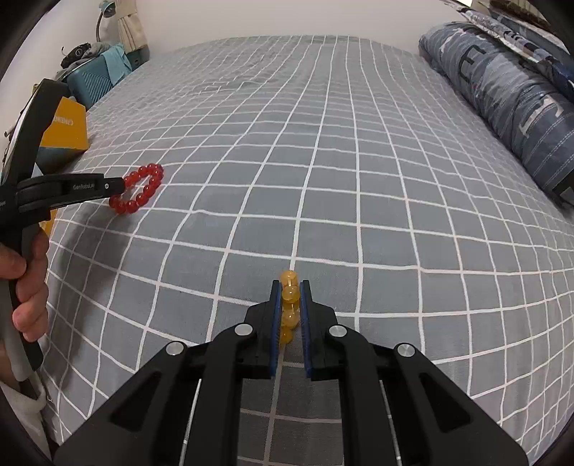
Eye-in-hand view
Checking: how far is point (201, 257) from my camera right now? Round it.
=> 16 cm
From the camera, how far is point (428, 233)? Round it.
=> 17 cm
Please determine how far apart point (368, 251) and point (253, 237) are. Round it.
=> 9 cm
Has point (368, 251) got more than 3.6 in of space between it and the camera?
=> yep
